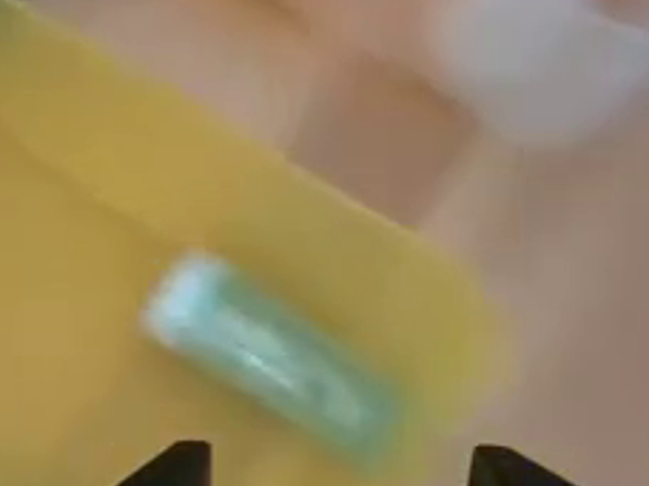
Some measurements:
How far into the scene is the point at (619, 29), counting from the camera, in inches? Looks like 8.5 in.
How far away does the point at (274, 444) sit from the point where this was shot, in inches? The point at (274, 444) sits about 9.2 in away.
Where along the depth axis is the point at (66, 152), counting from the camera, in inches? 9.9 in, roughly.
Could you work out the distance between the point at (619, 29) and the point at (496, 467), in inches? The distance is about 5.8 in.
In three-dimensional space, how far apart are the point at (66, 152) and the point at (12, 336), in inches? They're about 2.1 in apart.
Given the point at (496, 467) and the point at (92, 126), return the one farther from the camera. The point at (92, 126) is further away.
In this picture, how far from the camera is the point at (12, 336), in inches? The camera is 9.5 in from the point at (12, 336).
